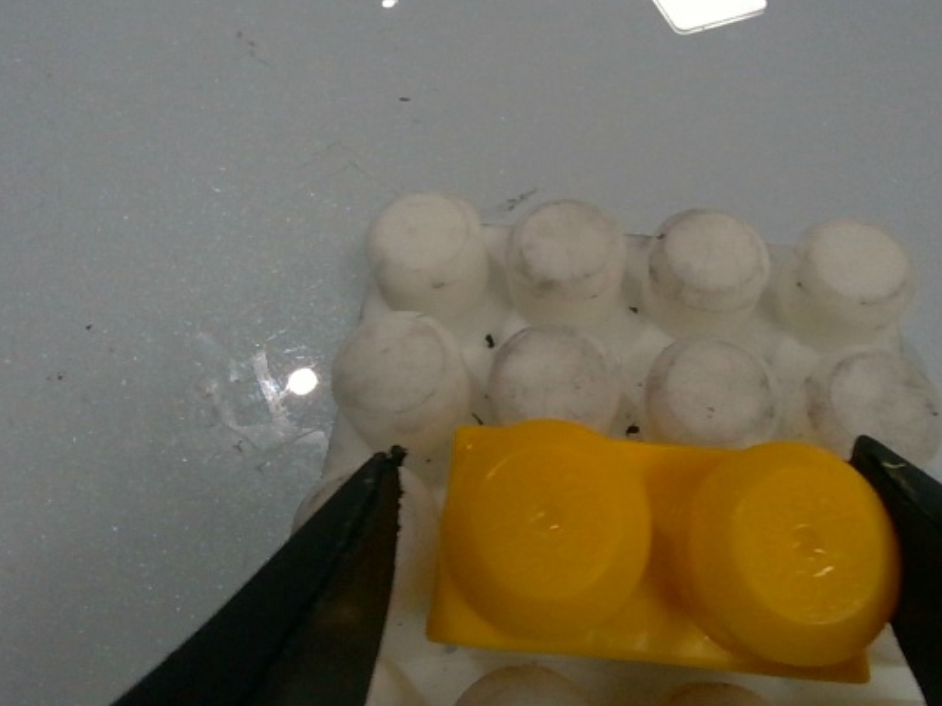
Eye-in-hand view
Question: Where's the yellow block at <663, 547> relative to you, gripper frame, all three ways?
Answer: right by 0.7 centimetres / down by 0.4 centimetres / back by 1.5 centimetres

